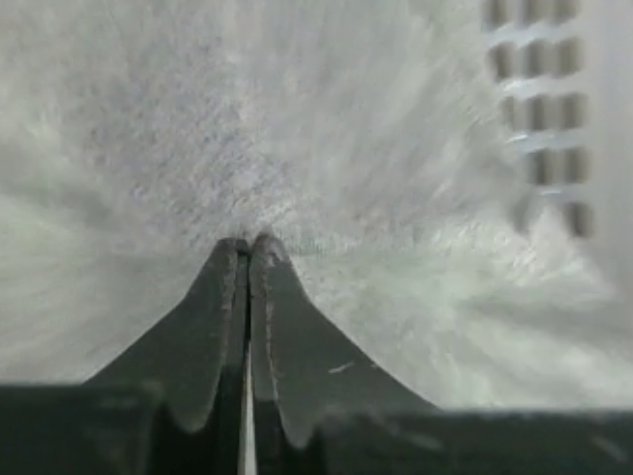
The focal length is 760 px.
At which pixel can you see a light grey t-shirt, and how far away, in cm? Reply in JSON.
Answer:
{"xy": [197, 103], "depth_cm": 20.8}

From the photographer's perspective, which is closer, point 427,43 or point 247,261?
point 247,261

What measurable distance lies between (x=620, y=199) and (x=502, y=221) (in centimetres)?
3.2

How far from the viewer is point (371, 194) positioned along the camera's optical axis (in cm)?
21.5

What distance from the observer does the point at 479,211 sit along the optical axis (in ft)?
0.720

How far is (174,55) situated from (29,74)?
0.045 metres

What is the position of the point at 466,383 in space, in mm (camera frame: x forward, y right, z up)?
(213, 40, -39)

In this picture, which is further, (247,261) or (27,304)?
(27,304)

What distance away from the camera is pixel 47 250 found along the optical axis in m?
0.220

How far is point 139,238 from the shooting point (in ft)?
0.711

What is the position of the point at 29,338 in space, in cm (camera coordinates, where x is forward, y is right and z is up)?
(21.6, -8.4, -3.0)

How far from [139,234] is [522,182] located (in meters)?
0.111

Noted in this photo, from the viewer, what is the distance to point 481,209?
0.219m

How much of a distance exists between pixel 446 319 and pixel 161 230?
0.085 meters

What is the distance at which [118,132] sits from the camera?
0.694 ft

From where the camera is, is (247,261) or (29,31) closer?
(247,261)

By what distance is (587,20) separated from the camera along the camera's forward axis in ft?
0.709

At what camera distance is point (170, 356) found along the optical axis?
0.292 ft
